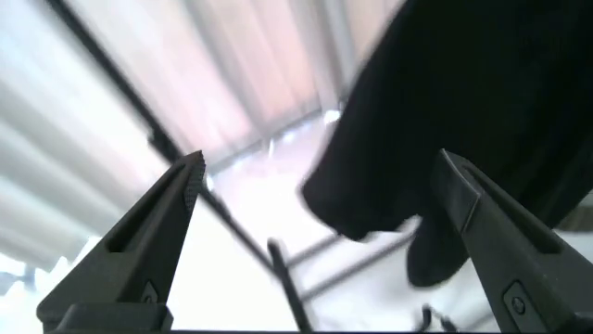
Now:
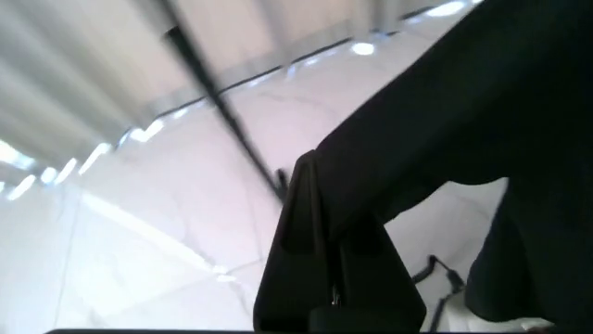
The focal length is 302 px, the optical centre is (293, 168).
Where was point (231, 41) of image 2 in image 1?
[212, 126]
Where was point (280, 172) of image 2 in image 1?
[270, 241]
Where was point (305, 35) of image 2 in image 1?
[278, 112]
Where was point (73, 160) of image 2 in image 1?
[63, 259]
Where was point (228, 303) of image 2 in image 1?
out of view
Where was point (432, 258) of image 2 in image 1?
[427, 311]
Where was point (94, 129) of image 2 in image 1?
[86, 225]
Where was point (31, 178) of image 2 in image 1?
[20, 285]
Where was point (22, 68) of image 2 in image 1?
[18, 177]
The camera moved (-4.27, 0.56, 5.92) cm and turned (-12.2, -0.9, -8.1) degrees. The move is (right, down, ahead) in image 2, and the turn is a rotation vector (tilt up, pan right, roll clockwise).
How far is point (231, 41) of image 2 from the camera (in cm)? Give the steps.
In image 1: (212, 126)
Lens distortion: small
With the camera's turn undone = (212, 126) rotated by (12.2, 0.9, 8.1) degrees = (224, 46)
Parallax in x = 224 - 231 = -7 px, too small to triangulate
Depth by eye: about 133.7 cm
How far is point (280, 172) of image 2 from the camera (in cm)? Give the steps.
In image 1: (270, 241)
Lens distortion: small
With the camera's turn undone = (270, 241) rotated by (12.2, 0.9, 8.1) degrees = (270, 172)
Parallax in x = 270 - 280 = -10 px
Pixels from centre = 270 - 293 = -23 px
Depth = (focal length * move right - pixels from centre * move ahead) / parallax = (302 * (-4.27) - (-23) * 5.92) / (-10) = (-1289.54 - (-136.16)) / (-10) = -1153.38 / (-10) = 115.3 cm
